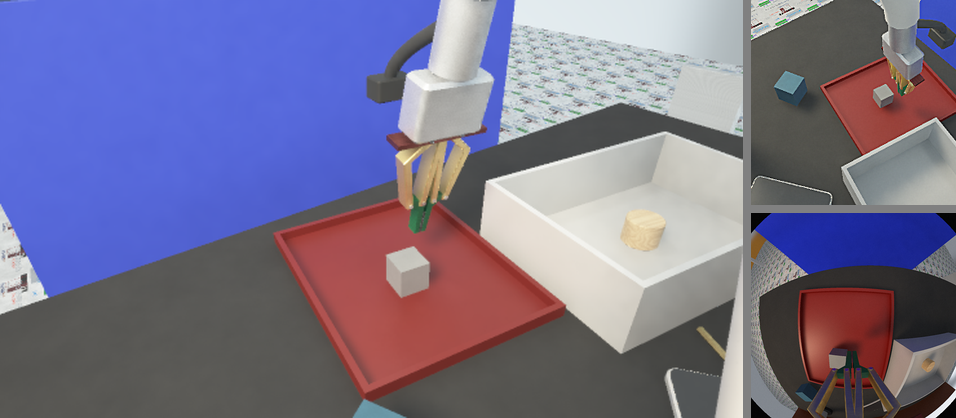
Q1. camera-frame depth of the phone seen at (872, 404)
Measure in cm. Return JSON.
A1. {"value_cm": 17}

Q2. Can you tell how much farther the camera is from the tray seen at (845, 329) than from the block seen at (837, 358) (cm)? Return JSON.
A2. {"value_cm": 3}

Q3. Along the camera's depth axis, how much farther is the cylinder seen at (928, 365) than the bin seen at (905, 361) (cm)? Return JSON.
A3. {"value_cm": 3}

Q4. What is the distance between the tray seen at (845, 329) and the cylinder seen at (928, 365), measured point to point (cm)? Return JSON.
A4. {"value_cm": 28}

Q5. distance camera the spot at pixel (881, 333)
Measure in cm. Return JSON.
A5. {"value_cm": 17}

